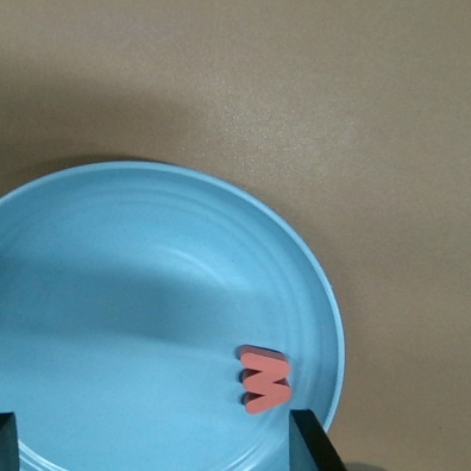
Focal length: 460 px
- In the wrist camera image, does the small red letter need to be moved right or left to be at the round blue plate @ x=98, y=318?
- Left.
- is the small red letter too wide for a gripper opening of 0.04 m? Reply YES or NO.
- NO.
